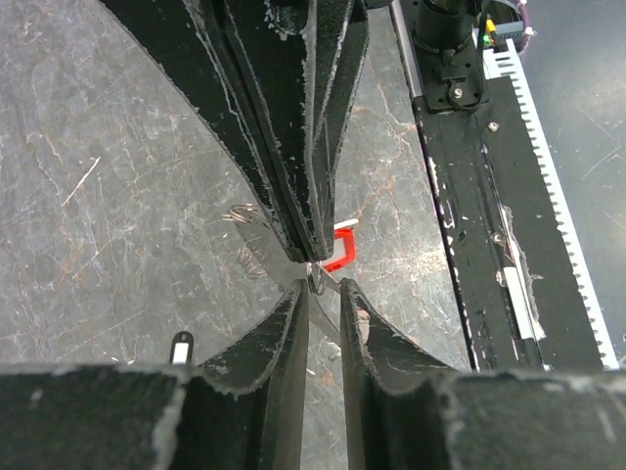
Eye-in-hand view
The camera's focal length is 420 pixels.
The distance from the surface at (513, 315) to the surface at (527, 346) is 3.0 cm.
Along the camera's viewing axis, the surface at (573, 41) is 47.7 cm out.
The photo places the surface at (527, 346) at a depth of 38.9 cm.
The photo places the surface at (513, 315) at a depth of 39.9 cm.
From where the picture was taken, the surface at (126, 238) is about 47.0 cm away.
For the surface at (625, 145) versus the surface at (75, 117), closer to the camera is the surface at (625, 145).
